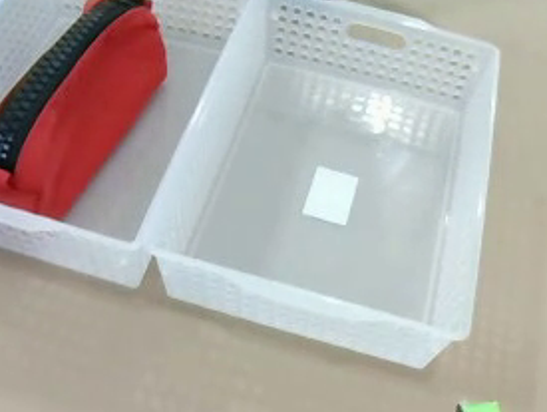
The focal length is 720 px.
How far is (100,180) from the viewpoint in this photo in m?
0.57

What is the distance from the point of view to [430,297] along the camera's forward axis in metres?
0.53

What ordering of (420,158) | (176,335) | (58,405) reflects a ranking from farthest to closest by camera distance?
(420,158) → (176,335) → (58,405)

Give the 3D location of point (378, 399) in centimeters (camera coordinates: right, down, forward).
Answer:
(7.5, 13.3, 48.6)

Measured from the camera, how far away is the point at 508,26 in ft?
2.43

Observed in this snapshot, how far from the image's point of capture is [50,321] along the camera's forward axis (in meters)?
0.50

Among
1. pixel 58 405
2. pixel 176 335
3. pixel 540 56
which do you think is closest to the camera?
pixel 58 405

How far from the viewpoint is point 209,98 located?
52.9 cm

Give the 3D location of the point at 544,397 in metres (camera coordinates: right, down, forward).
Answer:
(0.202, 0.138, 0.497)

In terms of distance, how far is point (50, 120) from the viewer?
1.606ft

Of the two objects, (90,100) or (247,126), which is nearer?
(90,100)

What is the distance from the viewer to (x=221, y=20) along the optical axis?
0.65 m

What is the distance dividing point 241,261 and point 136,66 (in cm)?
18.4

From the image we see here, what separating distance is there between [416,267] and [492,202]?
0.337ft

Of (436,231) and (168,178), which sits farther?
(436,231)

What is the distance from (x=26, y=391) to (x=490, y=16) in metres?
0.59

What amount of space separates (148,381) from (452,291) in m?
0.22

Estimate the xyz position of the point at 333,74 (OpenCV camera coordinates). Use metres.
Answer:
(0.056, -0.121, 0.661)

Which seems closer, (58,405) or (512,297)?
(58,405)

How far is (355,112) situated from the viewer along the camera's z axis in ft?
2.09

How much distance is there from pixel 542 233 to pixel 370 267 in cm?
16.0

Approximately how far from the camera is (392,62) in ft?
2.09

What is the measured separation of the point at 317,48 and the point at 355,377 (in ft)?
1.00
